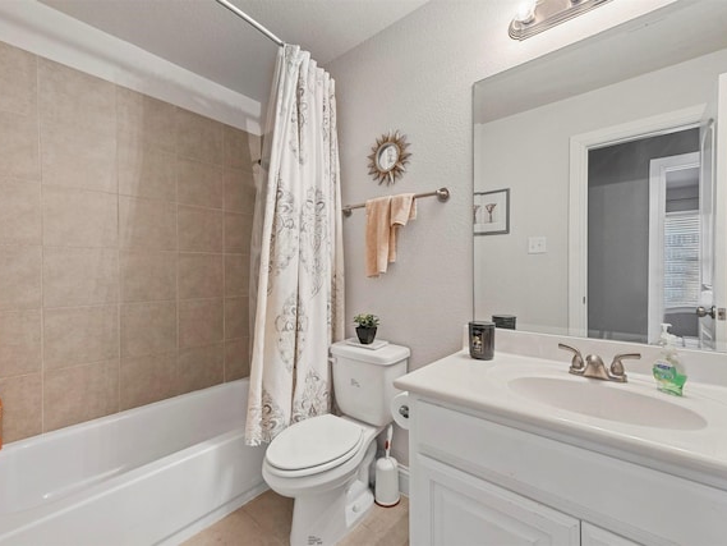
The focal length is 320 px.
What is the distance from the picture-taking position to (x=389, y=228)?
1.60m

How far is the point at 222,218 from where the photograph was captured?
2144mm

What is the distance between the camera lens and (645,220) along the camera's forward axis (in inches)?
41.0

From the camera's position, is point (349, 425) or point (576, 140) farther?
point (349, 425)

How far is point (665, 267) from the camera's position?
1.01 metres

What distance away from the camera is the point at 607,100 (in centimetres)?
111

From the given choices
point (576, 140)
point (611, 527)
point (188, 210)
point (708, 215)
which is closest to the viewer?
point (611, 527)

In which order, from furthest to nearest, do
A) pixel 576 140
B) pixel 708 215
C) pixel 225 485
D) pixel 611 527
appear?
pixel 225 485
pixel 576 140
pixel 708 215
pixel 611 527

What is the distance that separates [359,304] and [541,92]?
1253 millimetres

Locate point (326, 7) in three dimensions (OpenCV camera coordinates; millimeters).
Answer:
(-179, -1259, 1505)

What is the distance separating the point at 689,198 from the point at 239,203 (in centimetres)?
225

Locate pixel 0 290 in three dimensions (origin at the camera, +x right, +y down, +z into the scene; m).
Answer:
(-1.59, 0.08, 1.35)

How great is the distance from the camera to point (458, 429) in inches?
34.3

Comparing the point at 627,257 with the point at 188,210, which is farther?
the point at 188,210

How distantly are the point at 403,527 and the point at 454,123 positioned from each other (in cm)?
182

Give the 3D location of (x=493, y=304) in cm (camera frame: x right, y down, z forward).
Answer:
(54, 13, 135)

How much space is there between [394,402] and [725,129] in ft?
4.36

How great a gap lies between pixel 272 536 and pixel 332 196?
1.62 m

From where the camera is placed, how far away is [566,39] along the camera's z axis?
3.92ft

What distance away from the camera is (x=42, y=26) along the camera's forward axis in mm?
1443

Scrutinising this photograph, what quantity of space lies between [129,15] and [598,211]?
224cm

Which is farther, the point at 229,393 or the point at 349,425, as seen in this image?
the point at 229,393

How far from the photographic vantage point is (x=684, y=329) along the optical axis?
3.31 ft
